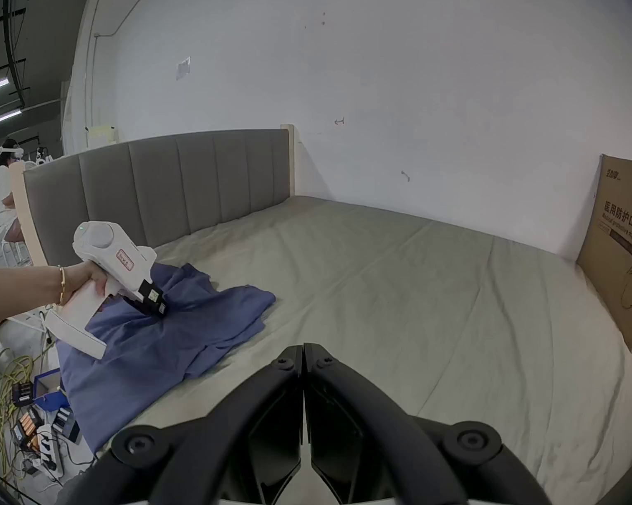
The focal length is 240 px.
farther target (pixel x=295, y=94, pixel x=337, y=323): pixel x=295, y=94
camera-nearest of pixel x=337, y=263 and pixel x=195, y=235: pixel x=337, y=263
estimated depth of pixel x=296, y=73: 97.9 cm
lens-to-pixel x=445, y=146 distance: 81.3 cm
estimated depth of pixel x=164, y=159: 59.8 cm
